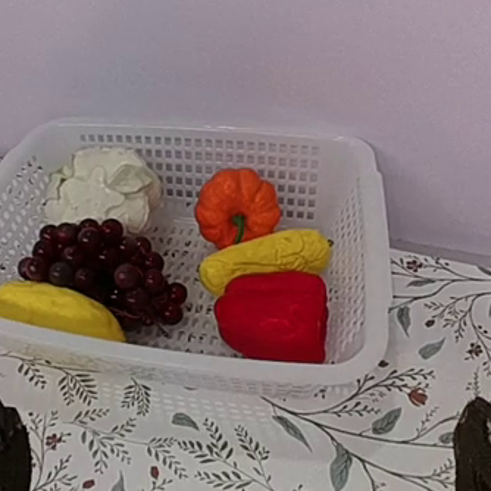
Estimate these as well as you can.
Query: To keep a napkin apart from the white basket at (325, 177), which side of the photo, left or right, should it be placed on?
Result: Left.
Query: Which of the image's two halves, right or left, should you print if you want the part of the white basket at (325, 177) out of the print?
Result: Left.
